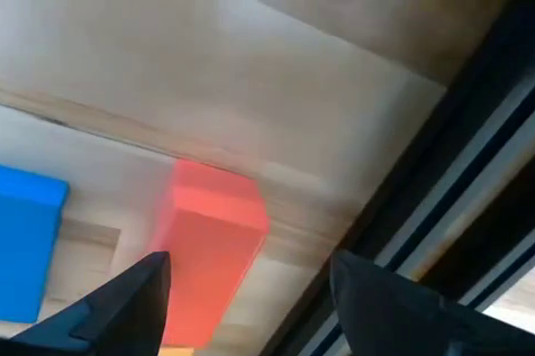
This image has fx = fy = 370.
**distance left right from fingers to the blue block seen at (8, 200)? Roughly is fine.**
0.07 m left

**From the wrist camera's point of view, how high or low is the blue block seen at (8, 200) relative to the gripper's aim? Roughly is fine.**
0.02 m up

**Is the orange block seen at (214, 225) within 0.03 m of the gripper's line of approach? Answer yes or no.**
yes

